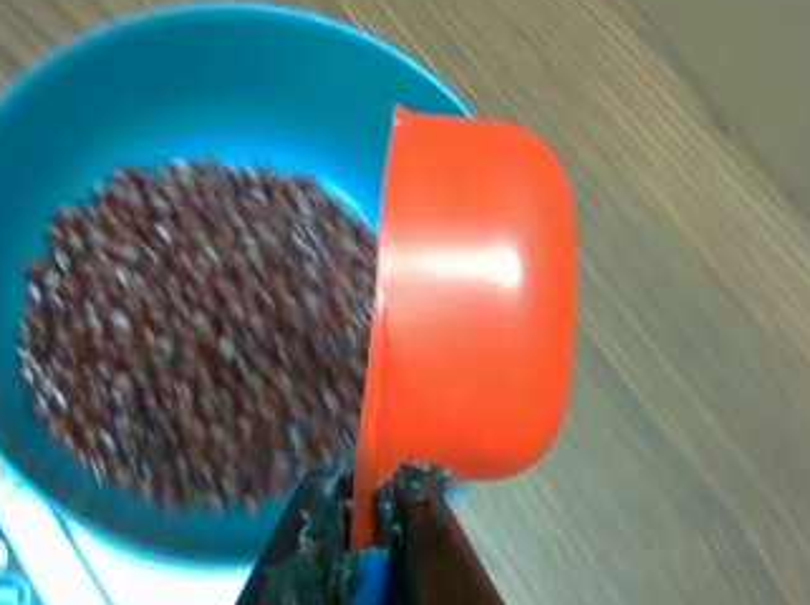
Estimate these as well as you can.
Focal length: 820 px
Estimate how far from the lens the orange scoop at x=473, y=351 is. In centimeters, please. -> Approximately 11.5cm.
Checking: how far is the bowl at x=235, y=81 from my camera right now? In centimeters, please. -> Approximately 28.1cm.
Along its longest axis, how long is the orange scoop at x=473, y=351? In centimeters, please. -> Approximately 5.6cm.
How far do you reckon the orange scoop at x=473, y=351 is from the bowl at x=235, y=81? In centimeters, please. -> Approximately 18.9cm.
